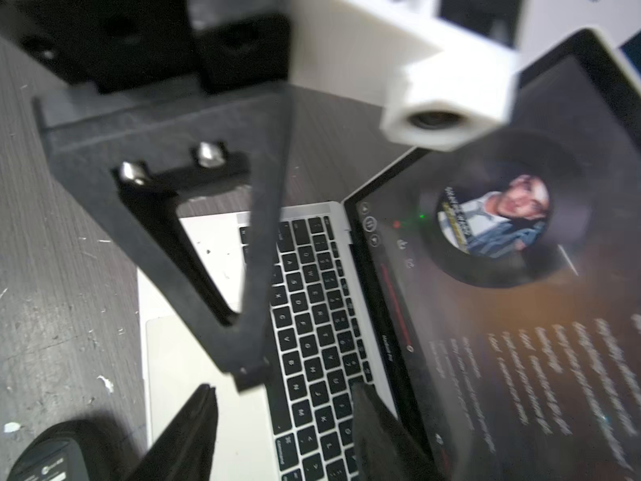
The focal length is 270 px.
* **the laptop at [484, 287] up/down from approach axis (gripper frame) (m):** 0.025 down
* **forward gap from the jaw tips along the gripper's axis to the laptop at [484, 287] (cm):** 9.8
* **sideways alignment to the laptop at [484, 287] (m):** 0.139 right
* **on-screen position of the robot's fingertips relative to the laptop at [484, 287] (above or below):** below
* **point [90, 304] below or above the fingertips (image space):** above
